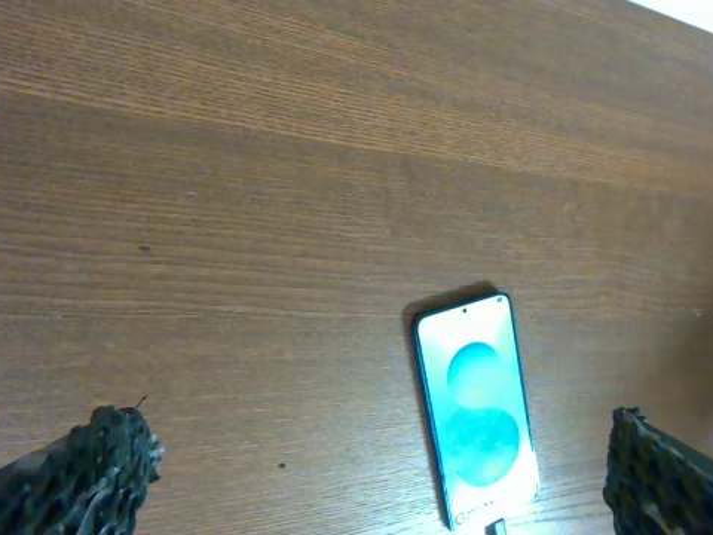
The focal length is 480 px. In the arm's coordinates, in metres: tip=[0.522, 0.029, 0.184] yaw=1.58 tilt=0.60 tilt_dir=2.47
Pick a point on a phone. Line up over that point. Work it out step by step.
Phone: pixel (465, 333)
Where the gripper would land: (250, 327)
Error right in the image ≈ 0.136 m
Error up in the image ≈ -0.008 m
Image right, in the arm's axes = (cos(yaw), sin(yaw)) = (cos(1.58), sin(1.58)) = (-0.009, 1.000)
Image up, in the arm's axes = (-sin(yaw), cos(yaw)) = (-1.000, -0.009)
Move = error right · image right + error up · image up = 0.136 · (-0.009, 1.000) + (-0.008) · (-1.000, -0.009) = (0.007, 0.136) m
Goal = tip + move = (0.522, 0.029) + (0.007, 0.136) = (0.529, 0.165) m
Length of the move = √(0.007² + 0.136²) = 0.136 m
Lined up to begin with (within 0.02 m)? 0.136 ≥ 0.02, so no
